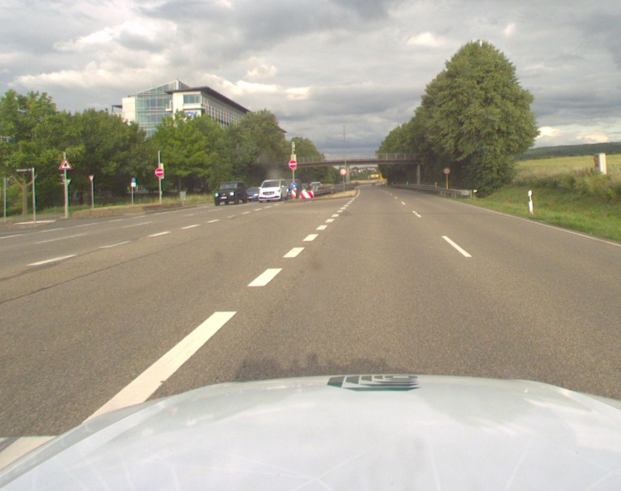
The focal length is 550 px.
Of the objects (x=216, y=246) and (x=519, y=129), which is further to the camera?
(x=519, y=129)

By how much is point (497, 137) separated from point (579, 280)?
3702 cm

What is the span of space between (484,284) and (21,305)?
20.6 feet

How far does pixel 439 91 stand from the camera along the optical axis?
48.2 meters

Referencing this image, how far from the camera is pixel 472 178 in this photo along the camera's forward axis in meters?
46.2

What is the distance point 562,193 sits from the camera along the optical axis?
2906 centimetres

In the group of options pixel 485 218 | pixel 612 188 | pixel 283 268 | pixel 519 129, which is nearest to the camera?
pixel 283 268

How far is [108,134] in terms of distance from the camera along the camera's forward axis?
57.0 metres

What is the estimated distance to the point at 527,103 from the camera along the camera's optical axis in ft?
143

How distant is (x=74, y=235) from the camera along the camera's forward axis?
824 inches

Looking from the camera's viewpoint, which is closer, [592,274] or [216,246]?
[592,274]

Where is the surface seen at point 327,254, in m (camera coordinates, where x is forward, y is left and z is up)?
(11.56, -0.41, -0.16)

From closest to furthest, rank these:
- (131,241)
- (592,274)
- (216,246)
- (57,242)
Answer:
(592,274)
(216,246)
(131,241)
(57,242)

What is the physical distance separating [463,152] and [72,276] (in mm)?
40929

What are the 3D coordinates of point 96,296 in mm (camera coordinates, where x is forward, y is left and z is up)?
(8210, 2934, -661)

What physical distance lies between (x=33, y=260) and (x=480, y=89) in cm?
3835

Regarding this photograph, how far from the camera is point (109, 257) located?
12.6 meters

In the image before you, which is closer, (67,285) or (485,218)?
(67,285)

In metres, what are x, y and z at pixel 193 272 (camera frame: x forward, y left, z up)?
(9.95, 1.97, -0.41)

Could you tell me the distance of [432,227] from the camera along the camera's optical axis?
17.5 m

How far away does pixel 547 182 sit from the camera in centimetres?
3263

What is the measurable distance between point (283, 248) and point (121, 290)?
486 cm

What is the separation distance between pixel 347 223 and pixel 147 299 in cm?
1211
